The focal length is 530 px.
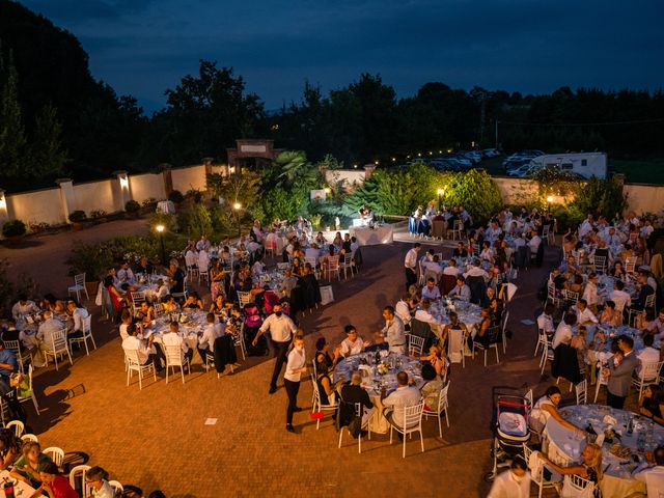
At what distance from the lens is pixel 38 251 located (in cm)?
1948

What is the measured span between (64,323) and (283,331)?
4784 mm

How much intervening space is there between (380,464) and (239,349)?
4.62 m

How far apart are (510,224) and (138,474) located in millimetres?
12954

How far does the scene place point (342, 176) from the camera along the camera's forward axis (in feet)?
85.0

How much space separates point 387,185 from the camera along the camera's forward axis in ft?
75.5

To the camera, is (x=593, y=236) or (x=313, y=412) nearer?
(x=313, y=412)

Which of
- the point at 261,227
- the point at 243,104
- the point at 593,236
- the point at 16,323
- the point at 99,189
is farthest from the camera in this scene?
the point at 243,104

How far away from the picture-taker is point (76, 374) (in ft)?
33.9

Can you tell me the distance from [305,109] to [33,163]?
15.8m

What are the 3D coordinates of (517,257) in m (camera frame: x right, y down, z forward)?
(5.39, 0.26, 15.55)

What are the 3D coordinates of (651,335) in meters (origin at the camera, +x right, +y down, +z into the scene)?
(4.83, 1.31, 8.09)

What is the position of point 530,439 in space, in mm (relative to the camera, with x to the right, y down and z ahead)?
(2696, 2584, 7254)

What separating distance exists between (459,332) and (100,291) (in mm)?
8891

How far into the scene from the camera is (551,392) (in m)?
6.55

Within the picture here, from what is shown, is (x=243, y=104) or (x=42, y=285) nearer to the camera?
(x=42, y=285)

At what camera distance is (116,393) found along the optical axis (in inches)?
372

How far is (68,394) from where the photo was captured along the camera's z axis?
9477 mm

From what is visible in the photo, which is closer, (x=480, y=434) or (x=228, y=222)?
(x=480, y=434)

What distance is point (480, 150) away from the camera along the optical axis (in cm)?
4653

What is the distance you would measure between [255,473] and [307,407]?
177 cm

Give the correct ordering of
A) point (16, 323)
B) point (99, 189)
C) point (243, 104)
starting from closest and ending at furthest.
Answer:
point (16, 323) < point (99, 189) < point (243, 104)

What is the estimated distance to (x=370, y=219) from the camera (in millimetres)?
21000
